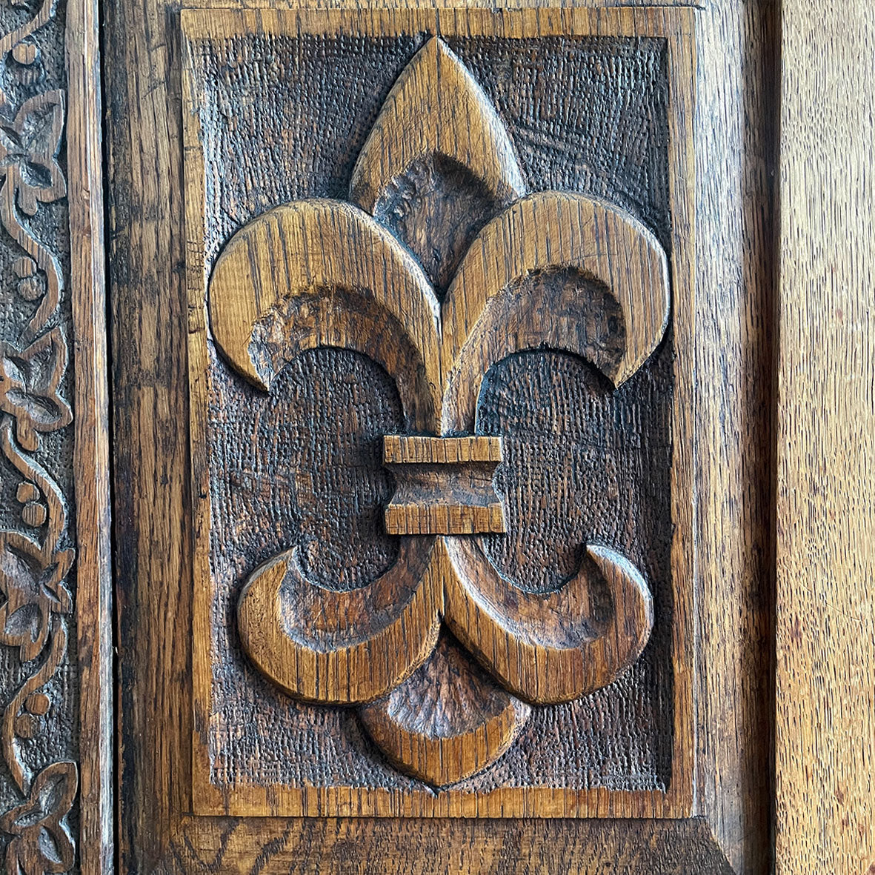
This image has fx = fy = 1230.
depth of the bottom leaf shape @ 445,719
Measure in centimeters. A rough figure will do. 41 centimeters from the camera.
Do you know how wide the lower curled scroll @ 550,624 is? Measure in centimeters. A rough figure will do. I'd put it at 7 centimeters.
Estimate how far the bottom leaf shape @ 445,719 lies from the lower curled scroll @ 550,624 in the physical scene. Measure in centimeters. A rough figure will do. Just about 5 centimeters.
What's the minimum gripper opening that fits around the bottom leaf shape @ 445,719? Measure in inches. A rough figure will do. Best guess: 2 inches.
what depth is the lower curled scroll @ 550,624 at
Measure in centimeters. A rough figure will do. Estimated at 41 centimeters.
